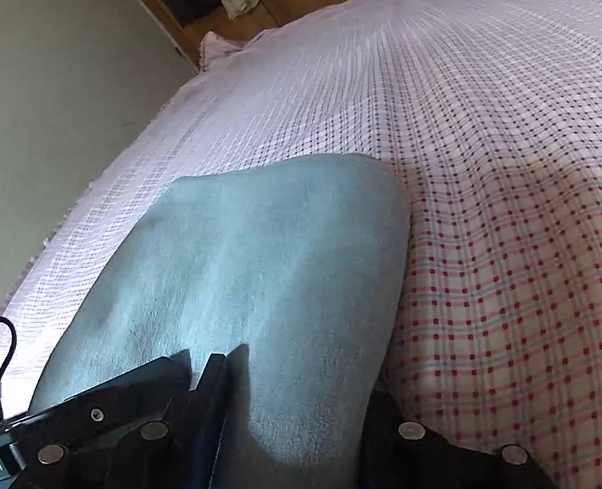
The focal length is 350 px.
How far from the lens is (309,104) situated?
37.3cm

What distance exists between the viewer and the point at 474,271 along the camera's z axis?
0.418 feet

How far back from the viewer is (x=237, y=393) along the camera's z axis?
11.4 cm

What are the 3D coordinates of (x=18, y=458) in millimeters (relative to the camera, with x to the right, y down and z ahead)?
(-114, 83, 85)

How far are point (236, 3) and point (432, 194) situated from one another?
3276mm

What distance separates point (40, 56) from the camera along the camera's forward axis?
1.68 meters

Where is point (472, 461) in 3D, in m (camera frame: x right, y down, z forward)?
(0.047, 0.056, 0.071)

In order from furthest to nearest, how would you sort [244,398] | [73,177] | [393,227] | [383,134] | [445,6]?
[73,177] > [445,6] > [383,134] > [393,227] > [244,398]

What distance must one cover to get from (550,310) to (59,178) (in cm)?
229.4

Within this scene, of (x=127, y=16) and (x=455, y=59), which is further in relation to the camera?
(x=127, y=16)

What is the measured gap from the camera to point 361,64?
400 mm

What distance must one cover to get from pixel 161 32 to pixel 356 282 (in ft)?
12.41

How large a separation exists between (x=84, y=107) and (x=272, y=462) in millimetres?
2639

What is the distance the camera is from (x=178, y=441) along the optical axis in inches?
2.98

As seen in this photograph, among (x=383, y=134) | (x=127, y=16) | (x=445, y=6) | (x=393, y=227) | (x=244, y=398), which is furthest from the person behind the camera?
(x=127, y=16)

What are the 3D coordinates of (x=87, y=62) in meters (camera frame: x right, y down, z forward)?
(-1.608, -1.458, 2.056)

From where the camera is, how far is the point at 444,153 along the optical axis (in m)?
0.18

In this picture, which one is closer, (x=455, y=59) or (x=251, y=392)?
(x=251, y=392)

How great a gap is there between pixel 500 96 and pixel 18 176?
2.17 meters

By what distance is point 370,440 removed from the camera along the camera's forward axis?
0.278 feet

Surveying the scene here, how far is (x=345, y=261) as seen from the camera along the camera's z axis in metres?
0.14

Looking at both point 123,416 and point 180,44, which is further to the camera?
point 180,44

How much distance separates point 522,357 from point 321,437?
0.237 feet
